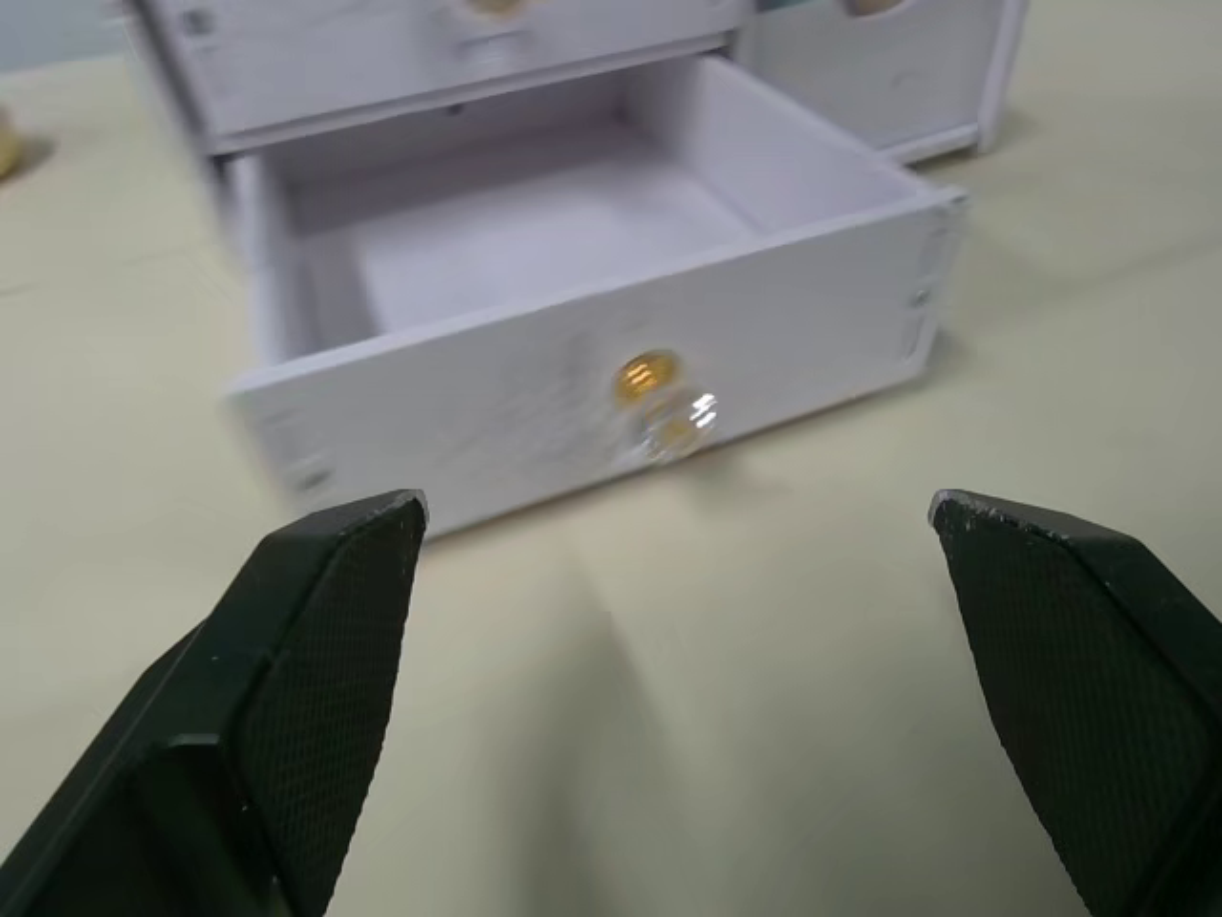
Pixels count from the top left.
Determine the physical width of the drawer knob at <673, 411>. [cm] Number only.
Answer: 1.8
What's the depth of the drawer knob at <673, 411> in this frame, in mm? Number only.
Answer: 166
